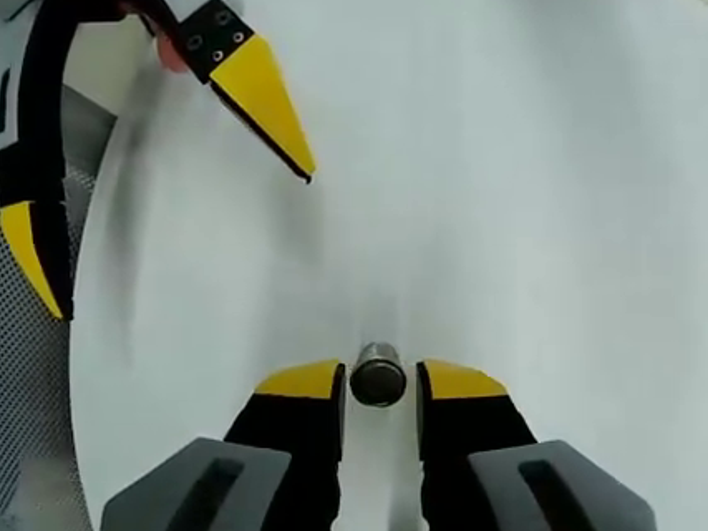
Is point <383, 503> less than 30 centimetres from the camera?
yes

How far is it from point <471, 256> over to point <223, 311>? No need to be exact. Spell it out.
twelve centimetres

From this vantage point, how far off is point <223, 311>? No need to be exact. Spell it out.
fifteen centimetres

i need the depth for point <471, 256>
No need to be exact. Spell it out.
fifteen centimetres

